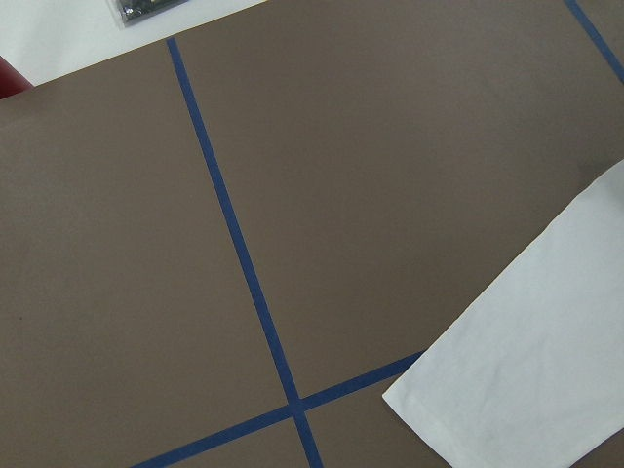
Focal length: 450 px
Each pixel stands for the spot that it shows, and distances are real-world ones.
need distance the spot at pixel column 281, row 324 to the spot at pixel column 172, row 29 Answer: About 43.5 centimeters
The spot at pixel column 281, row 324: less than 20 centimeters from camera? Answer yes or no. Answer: No
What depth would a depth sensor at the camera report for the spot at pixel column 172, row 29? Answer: About 59.8 centimeters
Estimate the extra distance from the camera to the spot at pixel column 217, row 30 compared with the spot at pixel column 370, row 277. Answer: About 8.6 centimeters
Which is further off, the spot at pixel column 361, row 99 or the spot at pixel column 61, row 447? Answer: The spot at pixel column 361, row 99
